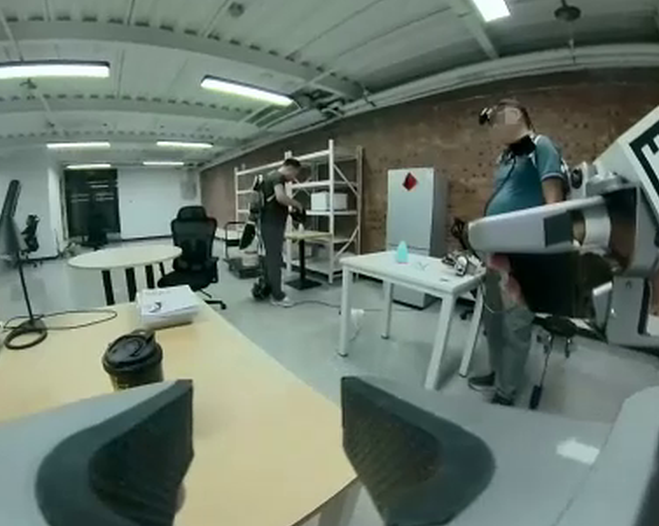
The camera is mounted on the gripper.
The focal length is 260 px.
pixel 173,37 z distance from camera: 1.58 meters
depth reading for pixel 123,30: 1.26 meters
closest between pixel 182,235 and pixel 16,243: pixel 16,243
straight-line distance pixel 201,263 to pixel 490,207: 2.26 meters
distant one of pixel 490,207, pixel 270,240: pixel 270,240
pixel 201,263 z distance from camera: 2.30 meters
